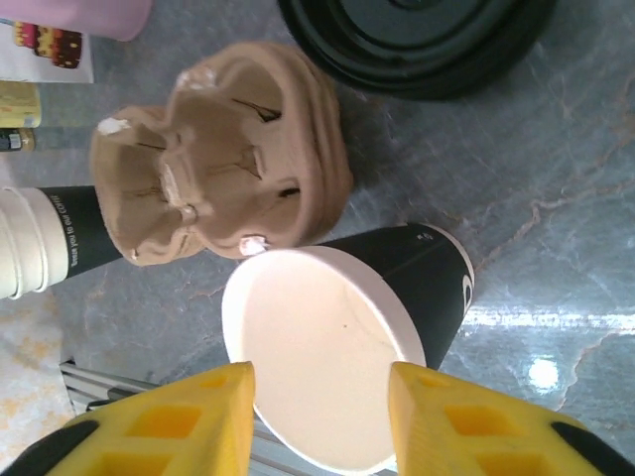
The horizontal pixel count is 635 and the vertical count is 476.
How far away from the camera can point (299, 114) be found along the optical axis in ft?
0.555

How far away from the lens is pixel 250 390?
8.8 centimetres

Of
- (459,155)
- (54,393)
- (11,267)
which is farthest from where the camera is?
(54,393)

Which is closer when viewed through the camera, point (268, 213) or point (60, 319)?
point (268, 213)

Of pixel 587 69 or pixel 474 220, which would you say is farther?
pixel 474 220

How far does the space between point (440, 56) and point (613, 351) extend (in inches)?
6.17

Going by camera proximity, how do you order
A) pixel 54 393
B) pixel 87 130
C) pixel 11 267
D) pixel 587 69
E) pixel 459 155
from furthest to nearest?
1. pixel 54 393
2. pixel 87 130
3. pixel 11 267
4. pixel 459 155
5. pixel 587 69

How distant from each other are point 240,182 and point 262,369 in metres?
0.123

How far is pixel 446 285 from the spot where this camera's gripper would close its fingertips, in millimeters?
87

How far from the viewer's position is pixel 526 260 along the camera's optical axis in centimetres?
19.1

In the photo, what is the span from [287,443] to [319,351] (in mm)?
40

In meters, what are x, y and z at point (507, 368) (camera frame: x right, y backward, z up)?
(0.101, -0.209, -0.072)

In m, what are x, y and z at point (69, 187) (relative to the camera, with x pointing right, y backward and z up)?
(-0.210, -0.321, 0.039)

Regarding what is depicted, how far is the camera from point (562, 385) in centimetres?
19.4

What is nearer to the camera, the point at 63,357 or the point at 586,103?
the point at 586,103

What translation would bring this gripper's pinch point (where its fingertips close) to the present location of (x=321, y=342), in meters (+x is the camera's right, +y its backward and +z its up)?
(0.000, -0.085, -0.014)

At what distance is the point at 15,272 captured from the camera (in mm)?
276

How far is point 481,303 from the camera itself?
0.686 ft

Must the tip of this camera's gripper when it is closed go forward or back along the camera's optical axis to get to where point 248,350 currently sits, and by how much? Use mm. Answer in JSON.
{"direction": "forward", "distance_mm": 73}

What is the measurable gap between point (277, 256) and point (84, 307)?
0.550 metres

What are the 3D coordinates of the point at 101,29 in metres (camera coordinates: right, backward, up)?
(-0.182, -0.318, 0.170)

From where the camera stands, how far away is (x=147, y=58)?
0.336 meters

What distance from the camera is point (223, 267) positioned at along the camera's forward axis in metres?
0.339

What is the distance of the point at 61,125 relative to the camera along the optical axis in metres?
0.470

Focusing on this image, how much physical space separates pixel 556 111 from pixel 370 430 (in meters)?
0.156

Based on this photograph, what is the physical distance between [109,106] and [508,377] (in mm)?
422

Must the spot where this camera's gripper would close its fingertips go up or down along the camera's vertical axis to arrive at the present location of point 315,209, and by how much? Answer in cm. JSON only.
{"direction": "up", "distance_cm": 4.7}
